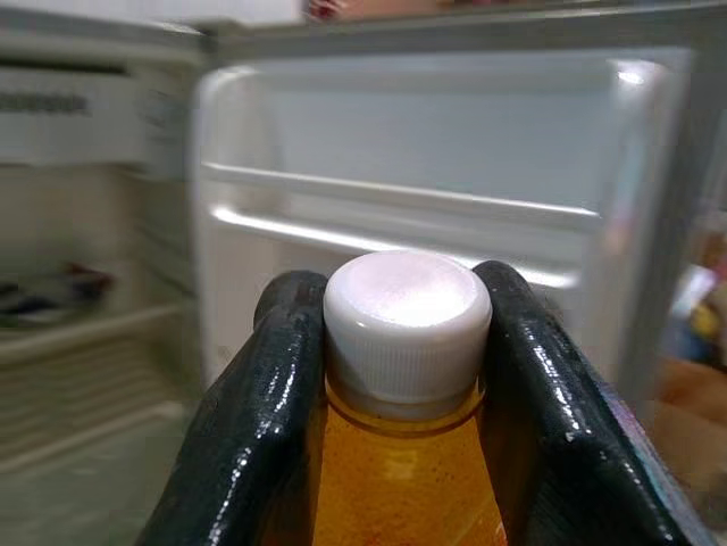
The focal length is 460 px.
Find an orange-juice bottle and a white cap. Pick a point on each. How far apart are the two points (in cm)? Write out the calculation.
Orange-juice bottle: pixel (404, 480), depth: about 8.2 cm
White cap: pixel (407, 315), depth: about 7.1 cm
Difference in the image plane: about 3.1 cm
Depth difference = 8.2 - 7.1 = 1.1 cm
Distance = sqrt(difference in the image plane^2 + depth difference^2) = sqrt(3.1^2 + 1.1^2) = 3.3 cm
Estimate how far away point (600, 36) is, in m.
0.270
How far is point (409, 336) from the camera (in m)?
0.069
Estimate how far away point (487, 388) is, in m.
0.078
